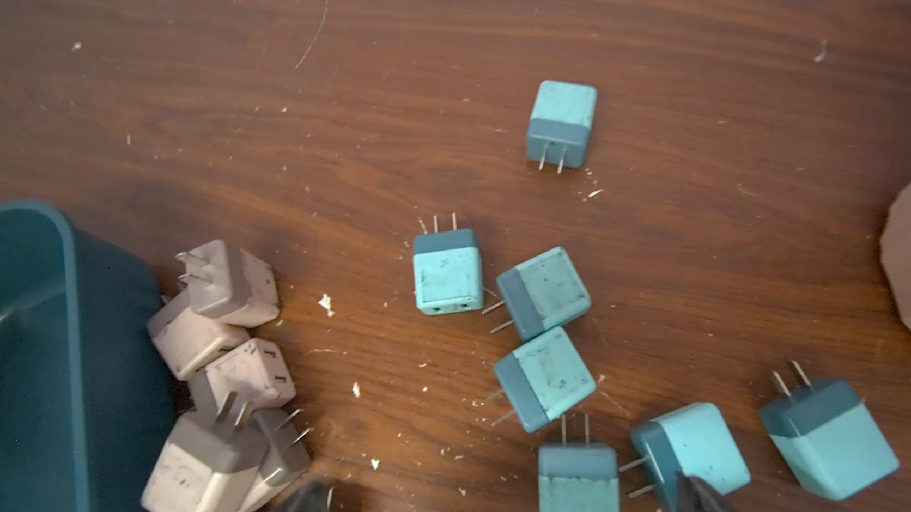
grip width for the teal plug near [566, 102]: 40 mm.
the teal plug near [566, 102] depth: 239 mm.
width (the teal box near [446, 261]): 42 mm.
